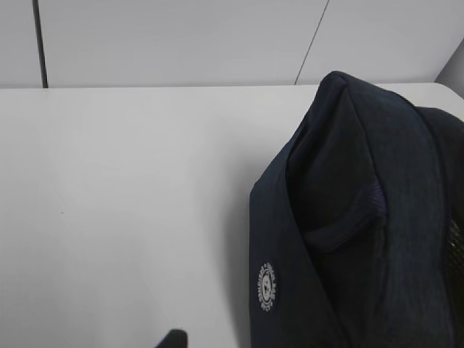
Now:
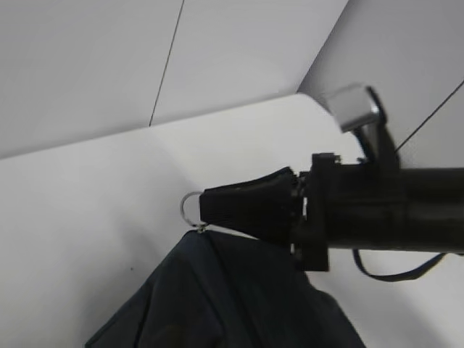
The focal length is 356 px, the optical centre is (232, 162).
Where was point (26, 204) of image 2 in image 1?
[198, 92]
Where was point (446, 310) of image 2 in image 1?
out of view
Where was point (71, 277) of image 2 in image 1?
[223, 141]
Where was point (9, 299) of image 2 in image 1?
[181, 140]
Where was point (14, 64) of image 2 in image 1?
out of view
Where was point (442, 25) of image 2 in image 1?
out of view
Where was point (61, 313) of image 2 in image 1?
[214, 159]
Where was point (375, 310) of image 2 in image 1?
out of view
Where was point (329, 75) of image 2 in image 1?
out of view
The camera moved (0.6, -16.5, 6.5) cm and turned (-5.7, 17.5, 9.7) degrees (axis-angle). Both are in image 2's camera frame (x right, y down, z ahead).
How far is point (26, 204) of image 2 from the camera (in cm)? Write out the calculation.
In image 1: (198, 92)
Lens distortion: small
Without the rotation = (198, 92) rotated by (5.7, -17.5, -9.7) degrees = (63, 64)
Parallax in y = 64 - 204 = -140 px
Pixels from centre = 64 - 162 = -98 px
Depth = (focal length · move down - pixels from centre · move ahead) / parallax = (356 · (-16.5) - (-98) · 6.5) / (-140) = (-5874 - (-637)) / (-140) = -5237 / (-140) = 37.4 cm
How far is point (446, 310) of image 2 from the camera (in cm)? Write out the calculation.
In image 1: out of view, so can't triangulate
Depth ≈ 48.1 cm
